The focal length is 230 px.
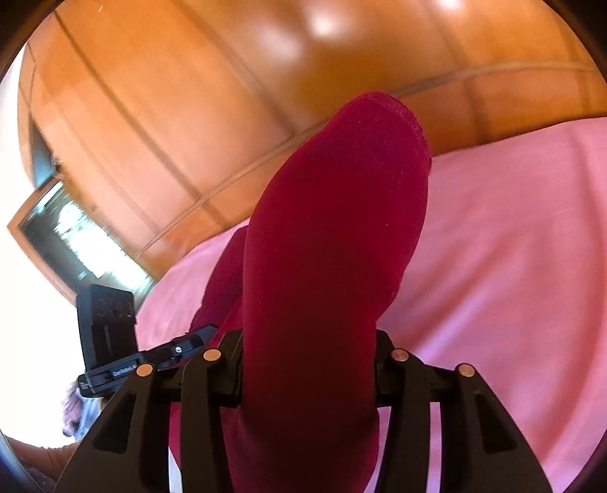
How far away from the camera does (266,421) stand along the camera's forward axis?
6.6 centimetres

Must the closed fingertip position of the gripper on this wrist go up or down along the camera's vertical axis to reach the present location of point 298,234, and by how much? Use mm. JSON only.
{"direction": "up", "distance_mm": 46}

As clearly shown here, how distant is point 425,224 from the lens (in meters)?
0.278

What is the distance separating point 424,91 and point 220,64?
1.385ft

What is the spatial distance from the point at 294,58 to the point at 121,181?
77.9 cm

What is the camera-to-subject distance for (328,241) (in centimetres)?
9.7

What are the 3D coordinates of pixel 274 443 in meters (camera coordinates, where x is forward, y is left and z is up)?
(0.061, 0.010, -0.065)

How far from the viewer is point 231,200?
0.673 metres

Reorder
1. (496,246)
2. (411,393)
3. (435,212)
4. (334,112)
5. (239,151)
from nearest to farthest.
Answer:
(411,393), (496,246), (435,212), (334,112), (239,151)

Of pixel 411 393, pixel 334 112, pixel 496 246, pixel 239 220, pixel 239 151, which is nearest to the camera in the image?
pixel 411 393

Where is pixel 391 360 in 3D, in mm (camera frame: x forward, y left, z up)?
(78, -34, -40)

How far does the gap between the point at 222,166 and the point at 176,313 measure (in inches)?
17.07

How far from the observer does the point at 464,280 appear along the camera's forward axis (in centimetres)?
20.3

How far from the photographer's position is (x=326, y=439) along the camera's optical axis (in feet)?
0.199

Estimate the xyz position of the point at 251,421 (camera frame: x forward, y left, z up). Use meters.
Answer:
(0.068, 0.019, -0.061)

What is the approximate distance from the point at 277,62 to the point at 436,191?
382mm

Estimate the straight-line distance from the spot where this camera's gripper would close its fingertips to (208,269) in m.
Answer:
0.527

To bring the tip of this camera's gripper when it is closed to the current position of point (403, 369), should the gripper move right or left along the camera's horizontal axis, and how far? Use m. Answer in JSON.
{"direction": "right", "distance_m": 0.035}

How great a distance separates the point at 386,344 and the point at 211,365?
71 mm

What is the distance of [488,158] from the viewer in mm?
270

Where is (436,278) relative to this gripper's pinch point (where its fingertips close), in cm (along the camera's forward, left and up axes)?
(9.4, -14.6, 1.2)

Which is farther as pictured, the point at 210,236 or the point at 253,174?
the point at 210,236

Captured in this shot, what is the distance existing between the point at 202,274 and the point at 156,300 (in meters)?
0.344

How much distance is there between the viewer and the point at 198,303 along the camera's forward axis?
0.522 meters

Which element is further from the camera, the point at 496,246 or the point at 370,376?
the point at 496,246

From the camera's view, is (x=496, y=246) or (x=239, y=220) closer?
(x=496, y=246)

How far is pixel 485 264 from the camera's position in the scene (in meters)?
0.195
